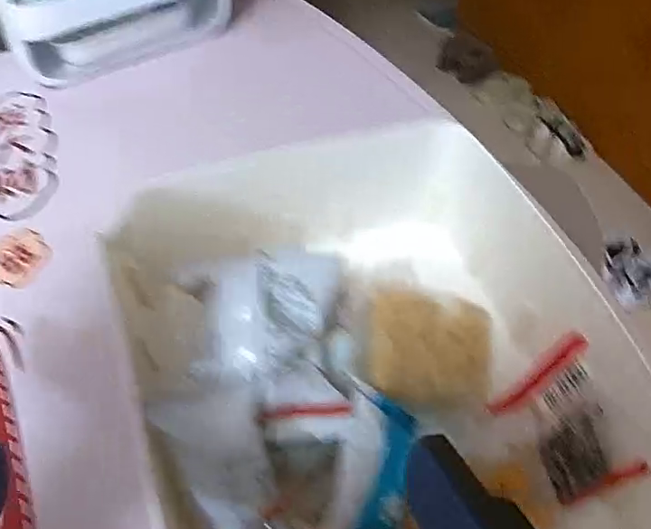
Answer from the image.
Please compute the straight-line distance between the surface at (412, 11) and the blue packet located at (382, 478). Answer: 254.6 cm.
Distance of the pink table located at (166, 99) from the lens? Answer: 52.1 cm.
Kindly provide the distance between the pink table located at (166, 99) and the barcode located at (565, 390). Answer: 44.0 cm.
